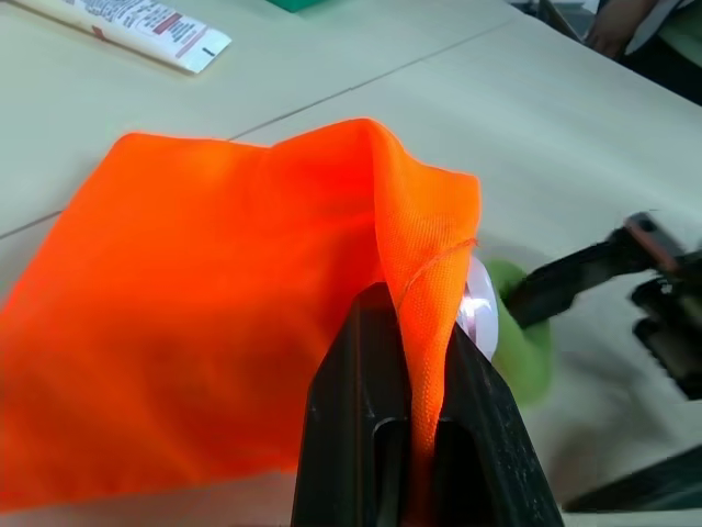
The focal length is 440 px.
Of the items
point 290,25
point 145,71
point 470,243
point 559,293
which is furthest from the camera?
point 290,25

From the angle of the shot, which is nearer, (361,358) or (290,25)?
(361,358)

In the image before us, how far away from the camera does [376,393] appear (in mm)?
62

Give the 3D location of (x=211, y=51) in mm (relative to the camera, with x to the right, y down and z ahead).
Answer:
(-91, -140, 280)

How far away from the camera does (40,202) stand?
0.562ft

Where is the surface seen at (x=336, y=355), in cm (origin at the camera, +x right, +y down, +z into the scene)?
(-0.2, 1.4, 6.9)

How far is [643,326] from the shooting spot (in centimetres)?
18.1

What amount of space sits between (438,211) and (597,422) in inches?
6.52

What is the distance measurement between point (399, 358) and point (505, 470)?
21mm

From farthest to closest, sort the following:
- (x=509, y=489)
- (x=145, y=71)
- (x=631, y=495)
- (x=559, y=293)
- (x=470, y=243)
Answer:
1. (x=145, y=71)
2. (x=559, y=293)
3. (x=631, y=495)
4. (x=470, y=243)
5. (x=509, y=489)

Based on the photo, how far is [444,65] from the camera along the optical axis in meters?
0.418

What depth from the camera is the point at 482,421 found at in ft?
0.197

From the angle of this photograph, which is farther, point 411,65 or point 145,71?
point 411,65

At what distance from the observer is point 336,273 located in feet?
0.356

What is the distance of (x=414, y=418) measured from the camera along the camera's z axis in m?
0.061

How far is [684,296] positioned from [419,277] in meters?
0.150

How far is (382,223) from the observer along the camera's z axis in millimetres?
85

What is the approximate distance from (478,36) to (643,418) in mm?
477

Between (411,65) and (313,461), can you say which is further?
(411,65)

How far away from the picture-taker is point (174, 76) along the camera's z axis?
0.269 meters

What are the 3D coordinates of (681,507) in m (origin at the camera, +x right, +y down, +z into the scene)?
(0.098, 0.072, 0.127)

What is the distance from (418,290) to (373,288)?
1.3cm

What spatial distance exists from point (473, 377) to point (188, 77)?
0.909 ft
